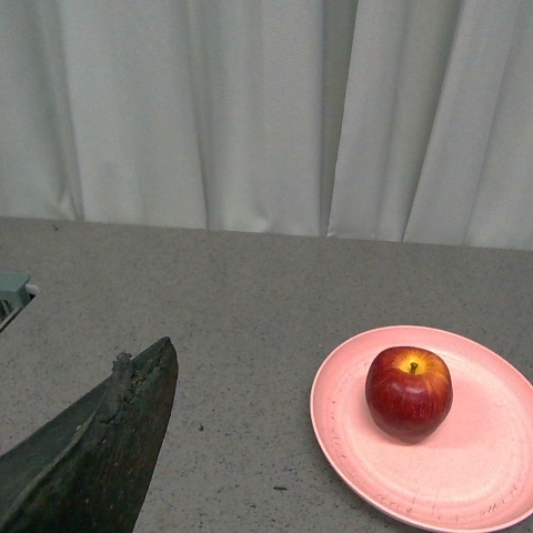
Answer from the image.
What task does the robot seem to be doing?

Picking or placing fruit

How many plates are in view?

One

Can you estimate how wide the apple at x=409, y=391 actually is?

7.5 cm

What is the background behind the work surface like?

A pale grey curtain hangs in folds behind a speckled grey surface.

